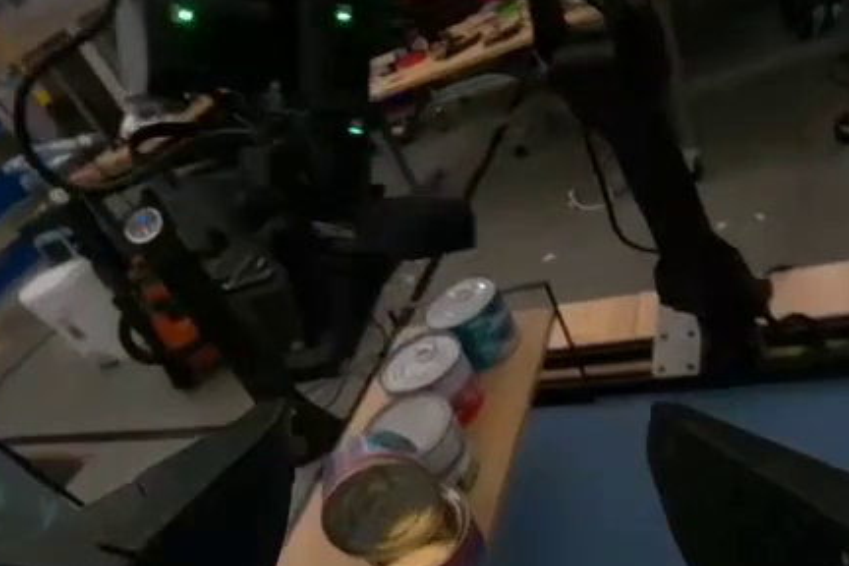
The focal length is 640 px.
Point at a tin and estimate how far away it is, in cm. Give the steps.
Pixel: (468, 311)
Edge pixels: (446, 292), (511, 348)
Size in pixels = √((511 - 446)² + (348 - 292)²) = 86 px
Physical size ≈ 9.0 cm
Depth = focal length × physical size / size in pixels = 640 × 9.0 / 86 = 67.0 cm
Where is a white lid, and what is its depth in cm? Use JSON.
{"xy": [417, 415], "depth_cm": 53.7}
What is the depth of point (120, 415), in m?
3.229
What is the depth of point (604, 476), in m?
0.669
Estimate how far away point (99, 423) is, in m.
3.268
